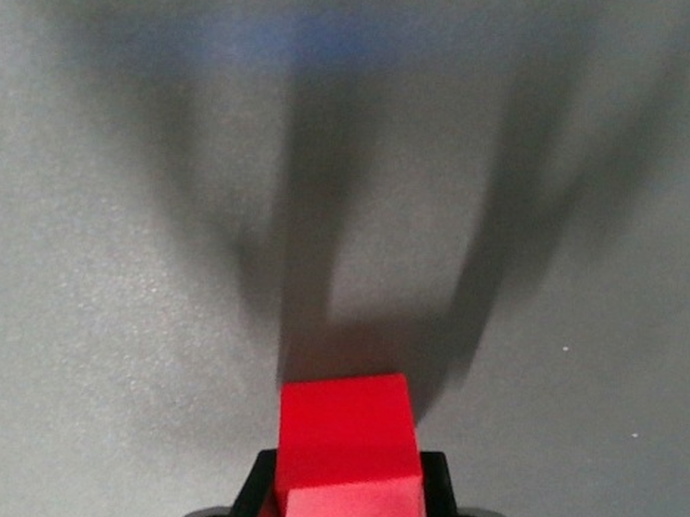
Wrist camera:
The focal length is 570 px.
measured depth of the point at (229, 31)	115 mm
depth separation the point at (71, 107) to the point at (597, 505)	101 mm
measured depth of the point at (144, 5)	111 mm
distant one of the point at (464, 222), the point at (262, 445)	the point at (262, 445)
